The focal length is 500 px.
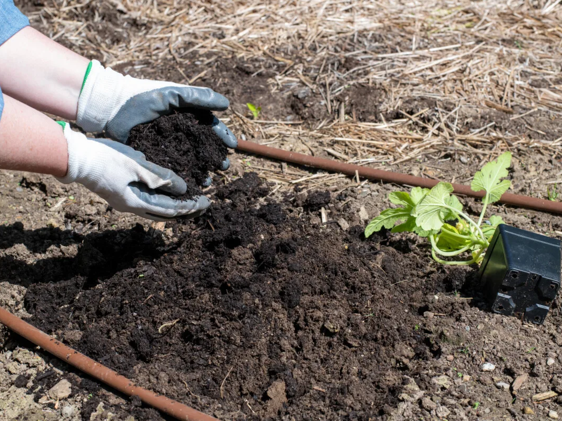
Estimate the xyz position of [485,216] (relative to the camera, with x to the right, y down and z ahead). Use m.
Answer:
(1.24, 0.03, 3.02)

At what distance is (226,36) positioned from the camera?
4671mm

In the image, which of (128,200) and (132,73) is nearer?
(128,200)

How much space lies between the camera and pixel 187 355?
2.29 meters

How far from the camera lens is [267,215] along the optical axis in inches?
113

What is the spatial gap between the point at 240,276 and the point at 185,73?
7.92ft

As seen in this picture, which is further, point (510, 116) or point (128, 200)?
point (510, 116)

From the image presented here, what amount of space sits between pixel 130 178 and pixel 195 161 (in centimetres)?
41

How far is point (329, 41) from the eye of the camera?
4.50 meters

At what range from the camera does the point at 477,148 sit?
3570 mm

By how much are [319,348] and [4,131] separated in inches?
63.1

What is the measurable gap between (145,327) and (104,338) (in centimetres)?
19

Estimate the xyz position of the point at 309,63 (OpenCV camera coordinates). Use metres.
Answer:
(0.25, -1.28, 4.31)

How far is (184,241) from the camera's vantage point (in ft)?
9.12

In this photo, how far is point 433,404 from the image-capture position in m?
2.07

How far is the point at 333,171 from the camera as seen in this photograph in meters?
3.38

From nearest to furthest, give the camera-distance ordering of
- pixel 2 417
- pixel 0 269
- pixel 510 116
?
1. pixel 2 417
2. pixel 0 269
3. pixel 510 116

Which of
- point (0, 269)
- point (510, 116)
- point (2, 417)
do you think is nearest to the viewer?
point (2, 417)

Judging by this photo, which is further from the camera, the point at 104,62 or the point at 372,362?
the point at 104,62

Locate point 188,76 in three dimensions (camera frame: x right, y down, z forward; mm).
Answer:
(-794, -1153, 4239)

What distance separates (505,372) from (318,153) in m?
1.91

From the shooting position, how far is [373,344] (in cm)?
229

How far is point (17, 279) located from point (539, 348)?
8.69 feet
